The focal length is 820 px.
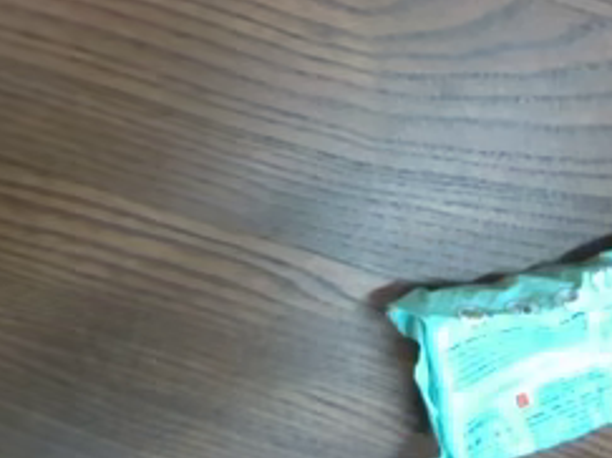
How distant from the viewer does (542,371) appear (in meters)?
0.32

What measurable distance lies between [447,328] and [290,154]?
0.301 ft

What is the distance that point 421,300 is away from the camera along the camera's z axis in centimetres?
31.5

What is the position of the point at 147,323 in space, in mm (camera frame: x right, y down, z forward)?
(-65, 38, 327)

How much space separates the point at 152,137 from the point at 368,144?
3.40 inches

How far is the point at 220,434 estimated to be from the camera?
1.088ft

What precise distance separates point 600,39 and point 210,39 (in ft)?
0.51

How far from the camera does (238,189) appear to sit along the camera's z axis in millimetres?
329

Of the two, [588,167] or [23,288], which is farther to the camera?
[588,167]

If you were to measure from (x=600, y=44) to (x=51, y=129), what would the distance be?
0.727 ft

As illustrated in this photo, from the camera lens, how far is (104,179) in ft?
1.06

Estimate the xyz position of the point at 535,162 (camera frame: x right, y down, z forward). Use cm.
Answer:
(9.2, -2.6, 34.1)

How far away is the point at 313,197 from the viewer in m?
0.33

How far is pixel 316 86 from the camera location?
13.01 inches

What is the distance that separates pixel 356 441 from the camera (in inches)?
13.29

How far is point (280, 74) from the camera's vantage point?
0.33 m

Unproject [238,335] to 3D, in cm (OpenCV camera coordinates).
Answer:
(-2.8, 4.4, 33.1)

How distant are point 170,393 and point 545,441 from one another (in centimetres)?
15.0

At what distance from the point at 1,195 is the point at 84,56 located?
2.52 inches

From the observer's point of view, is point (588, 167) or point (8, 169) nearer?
point (8, 169)
